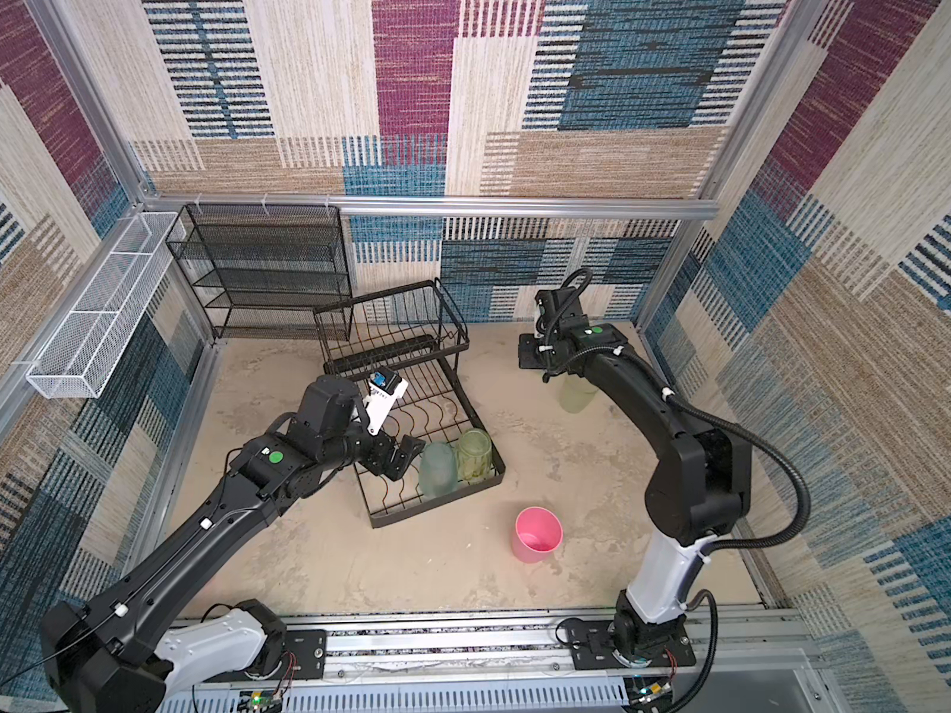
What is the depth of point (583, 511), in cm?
90.8
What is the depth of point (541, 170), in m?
0.94
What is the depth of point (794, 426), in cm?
78.0
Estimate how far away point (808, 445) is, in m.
0.75
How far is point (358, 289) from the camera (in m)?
1.18
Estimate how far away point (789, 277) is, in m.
0.78
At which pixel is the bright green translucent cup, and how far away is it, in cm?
(474, 445), 89.1 cm
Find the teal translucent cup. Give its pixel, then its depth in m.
(438, 467), 0.832 m
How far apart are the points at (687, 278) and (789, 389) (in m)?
0.38
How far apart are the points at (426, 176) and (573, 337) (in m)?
0.50
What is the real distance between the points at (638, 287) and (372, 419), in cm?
89.1
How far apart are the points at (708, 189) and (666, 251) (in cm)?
17.7
